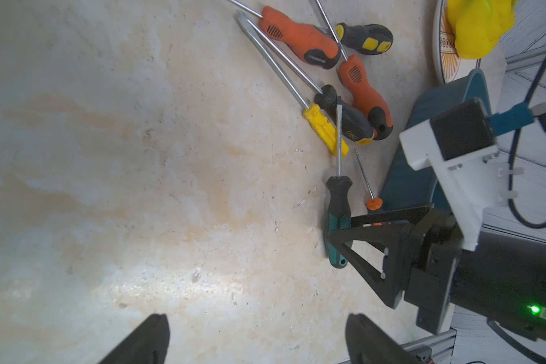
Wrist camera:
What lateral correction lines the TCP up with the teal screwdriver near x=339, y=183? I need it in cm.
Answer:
9.5 cm right
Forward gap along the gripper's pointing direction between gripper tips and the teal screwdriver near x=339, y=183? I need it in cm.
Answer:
about 14.5 cm
